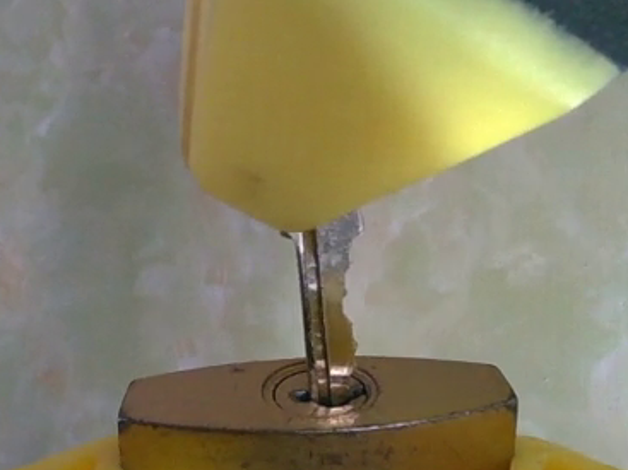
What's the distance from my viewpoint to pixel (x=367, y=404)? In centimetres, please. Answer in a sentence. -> Pixel (x=367, y=404) lies at roughly 8.0 centimetres from the camera.
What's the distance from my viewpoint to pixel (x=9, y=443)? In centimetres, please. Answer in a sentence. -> Pixel (x=9, y=443) lies at roughly 26.4 centimetres from the camera.
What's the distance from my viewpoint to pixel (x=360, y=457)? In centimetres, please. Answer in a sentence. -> Pixel (x=360, y=457) lies at roughly 7.4 centimetres from the camera.
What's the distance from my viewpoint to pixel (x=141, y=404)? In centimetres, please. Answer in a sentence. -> Pixel (x=141, y=404) lies at roughly 8.0 centimetres from the camera.
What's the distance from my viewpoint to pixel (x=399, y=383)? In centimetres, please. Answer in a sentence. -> Pixel (x=399, y=383) lies at roughly 8.5 centimetres from the camera.
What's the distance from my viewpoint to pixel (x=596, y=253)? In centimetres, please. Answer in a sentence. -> Pixel (x=596, y=253) lies at roughly 23.8 centimetres from the camera.
